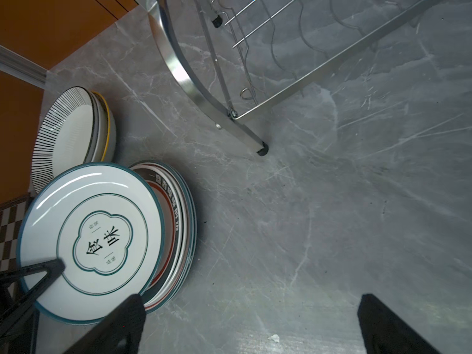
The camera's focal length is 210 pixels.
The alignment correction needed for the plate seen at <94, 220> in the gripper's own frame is 224 millimeters to the left and 83 millimeters down.
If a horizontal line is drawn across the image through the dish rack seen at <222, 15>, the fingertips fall below it.
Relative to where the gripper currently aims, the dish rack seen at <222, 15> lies 57 millimeters to the left and 166 millimeters up.
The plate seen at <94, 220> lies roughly 298 millimeters from the fingertips.
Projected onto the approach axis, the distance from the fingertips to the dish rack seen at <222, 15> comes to 368 millimeters.
